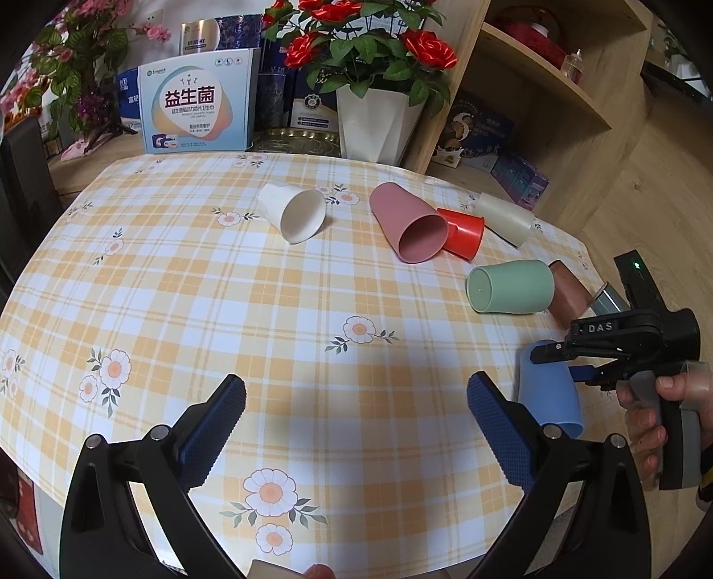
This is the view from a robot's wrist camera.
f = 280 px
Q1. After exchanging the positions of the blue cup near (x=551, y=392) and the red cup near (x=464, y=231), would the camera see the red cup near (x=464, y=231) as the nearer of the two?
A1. Yes

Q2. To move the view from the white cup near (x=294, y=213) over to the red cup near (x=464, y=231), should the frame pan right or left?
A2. Right

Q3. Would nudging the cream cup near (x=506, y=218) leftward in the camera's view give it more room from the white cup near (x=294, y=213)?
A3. No

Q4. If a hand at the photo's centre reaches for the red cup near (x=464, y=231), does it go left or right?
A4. Right

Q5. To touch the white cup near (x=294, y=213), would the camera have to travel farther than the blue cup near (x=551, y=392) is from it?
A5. Yes

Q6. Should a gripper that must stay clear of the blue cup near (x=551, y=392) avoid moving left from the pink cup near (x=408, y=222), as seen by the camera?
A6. No

